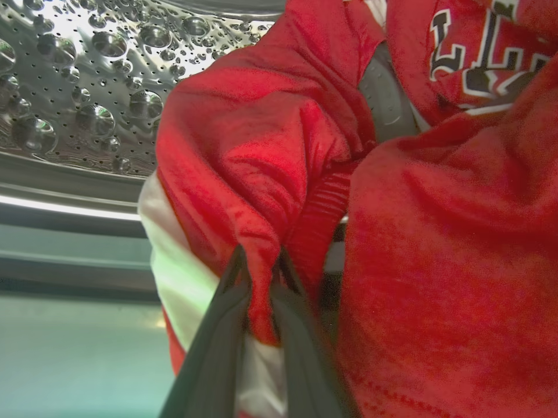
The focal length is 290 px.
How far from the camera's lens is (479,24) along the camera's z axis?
0.16 m

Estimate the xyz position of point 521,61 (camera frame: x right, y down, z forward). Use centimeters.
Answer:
(11.8, -7.2, 14.0)

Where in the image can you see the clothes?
[474, 243]

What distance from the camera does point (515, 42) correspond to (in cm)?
14.4

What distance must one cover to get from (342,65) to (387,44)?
0.04 metres

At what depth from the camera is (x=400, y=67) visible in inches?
6.93

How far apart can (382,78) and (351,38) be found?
3.2 centimetres

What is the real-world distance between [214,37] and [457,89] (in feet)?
0.71

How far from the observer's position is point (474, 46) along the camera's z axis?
0.16 m

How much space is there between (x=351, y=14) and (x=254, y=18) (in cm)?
12.8

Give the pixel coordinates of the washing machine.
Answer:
[39,86]

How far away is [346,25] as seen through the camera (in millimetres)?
180

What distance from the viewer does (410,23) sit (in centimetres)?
17.9

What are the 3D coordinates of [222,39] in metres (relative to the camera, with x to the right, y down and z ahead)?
(-0.053, -0.159, 0.270)

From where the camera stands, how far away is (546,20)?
11.8cm

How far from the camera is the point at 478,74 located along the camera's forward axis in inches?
5.83
